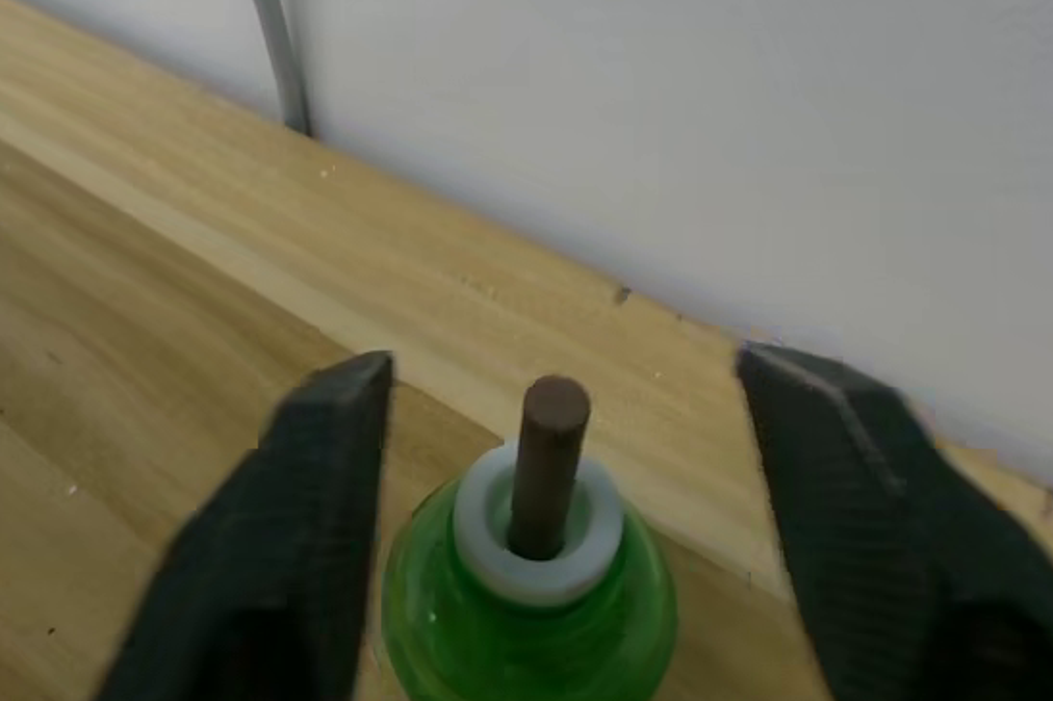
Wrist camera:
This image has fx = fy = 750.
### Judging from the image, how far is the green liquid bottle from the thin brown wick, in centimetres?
About 2.0 centimeters, straight-line.

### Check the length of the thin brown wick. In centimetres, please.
My estimate is 2.3 centimeters.

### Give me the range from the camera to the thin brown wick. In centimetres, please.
I'd say 8.7 centimeters.

